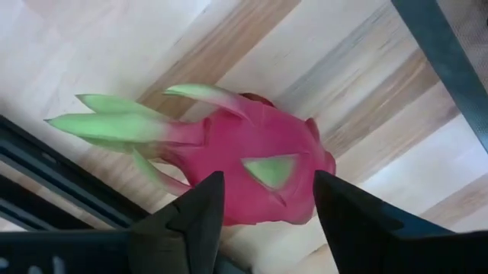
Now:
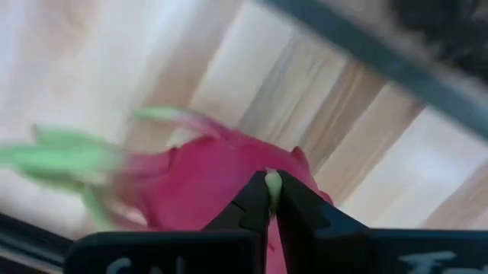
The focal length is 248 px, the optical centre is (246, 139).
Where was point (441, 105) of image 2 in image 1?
[475, 113]
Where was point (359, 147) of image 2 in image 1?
[394, 135]
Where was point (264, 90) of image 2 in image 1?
[330, 56]
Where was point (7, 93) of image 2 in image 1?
out of view
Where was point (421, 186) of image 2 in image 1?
[430, 183]
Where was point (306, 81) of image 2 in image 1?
[372, 57]
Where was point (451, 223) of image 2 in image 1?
[440, 221]
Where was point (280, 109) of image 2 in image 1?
[339, 80]
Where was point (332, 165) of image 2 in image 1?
[364, 147]
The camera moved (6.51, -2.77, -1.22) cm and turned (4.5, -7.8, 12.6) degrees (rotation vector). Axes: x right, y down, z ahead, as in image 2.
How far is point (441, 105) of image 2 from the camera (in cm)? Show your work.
Same point in image 1: (475, 113)
Lens distortion: small
With the camera's turn undone = (475, 113) rotated by (-4.5, 7.8, -12.6) degrees = (531, 70)
Disparity in x = 531 - 441 = 90 px
Pixels from centre = 531 - 246 = 285 px
Depth = (focal length * move right - pixels from centre * move ahead) / disparity = (248 * 6.51 - 285 * (-1.22)) / 90 = (1614.48 - (-347.7)) / 90 = 1962.18 / 90 = 21.8 cm
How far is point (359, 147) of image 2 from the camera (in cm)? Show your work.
Same point in image 1: (394, 135)
Lens distortion: small
With the camera's turn undone = (394, 135) rotated by (-4.5, 7.8, -12.6) degrees = (440, 116)
Disparity in x = 440 - 359 = 81 px
Pixels from centre = 440 - 246 = 194 px
Depth = (focal length * move right - pixels from centre * move ahead) / disparity = (248 * 6.51 - 194 * (-1.22)) / 81 = (1614.48 - (-236.68)) / 81 = 1851.16 / 81 = 22.9 cm
